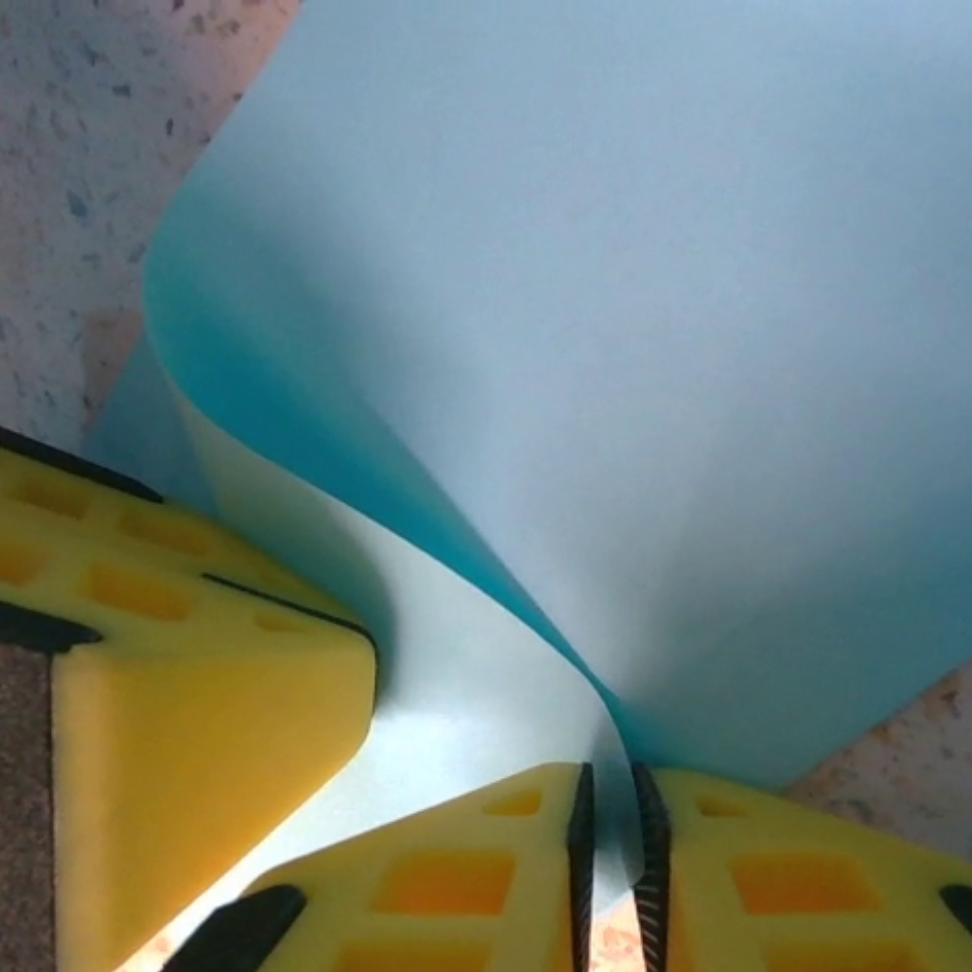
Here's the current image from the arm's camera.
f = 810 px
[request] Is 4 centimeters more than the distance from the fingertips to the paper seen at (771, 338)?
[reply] No
